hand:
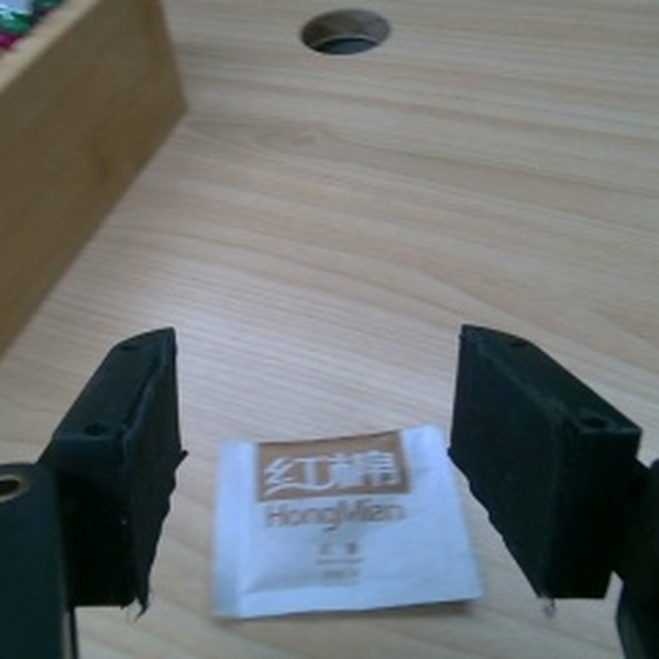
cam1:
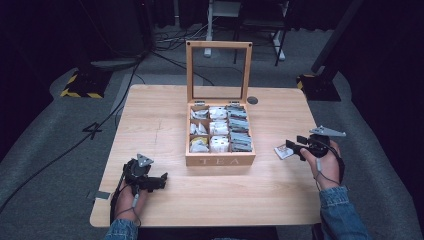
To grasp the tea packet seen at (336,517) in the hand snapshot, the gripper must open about 2.0 in.
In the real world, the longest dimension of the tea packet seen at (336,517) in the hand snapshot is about 2.8 in.
